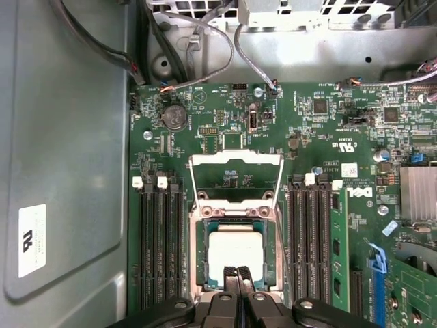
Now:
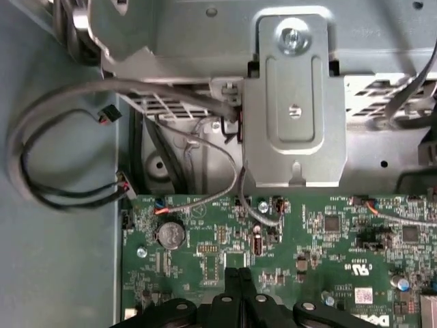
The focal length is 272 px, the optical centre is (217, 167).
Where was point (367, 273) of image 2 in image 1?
[352, 150]
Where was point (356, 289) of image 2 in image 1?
[343, 164]
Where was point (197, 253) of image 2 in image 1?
[198, 135]
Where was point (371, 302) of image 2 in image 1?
[356, 175]
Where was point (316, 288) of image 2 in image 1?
[306, 164]
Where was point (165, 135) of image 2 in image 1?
[169, 40]
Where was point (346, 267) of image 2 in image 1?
[333, 145]
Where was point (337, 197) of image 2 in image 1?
[325, 83]
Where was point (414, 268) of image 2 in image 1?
[395, 145]
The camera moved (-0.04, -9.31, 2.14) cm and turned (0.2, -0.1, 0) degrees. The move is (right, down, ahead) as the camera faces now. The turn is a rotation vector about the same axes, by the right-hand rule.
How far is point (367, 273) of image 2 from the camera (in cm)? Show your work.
Match in image 1: (352, 150)
Lens distortion: small
Corrected for the turn = (352, 150) rotated by (-0.2, 0.1, 0) degrees = (353, 151)
Disparity in y = 151 - 273 = -122 px
Pixels from centre = 151 - 167 = -16 px
Depth = (focal length * move down - pixels from centre * move ahead) / disparity = (272 * (-9.31) - (-16) * 2.14) / (-122) = (-2532.32 - (-34.24)) / (-122) = -2498.08 / (-122) = 20.5 cm
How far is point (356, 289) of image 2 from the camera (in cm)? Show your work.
Match in image 1: (343, 164)
Lens distortion: small
Corrected for the turn = (343, 164) rotated by (-0.2, 0.1, 0) degrees = (344, 165)
Disparity in y = 165 - 289 = -124 px
Pixels from centre = 165 - 167 = -2 px
Depth = (focal length * move down - pixels from centre * move ahead) / disparity = (272 * (-9.31) - (-2) * 2.14) / (-124) = (-2532.32 - (-4.28)) / (-124) = -2528.04 / (-124) = 20.4 cm
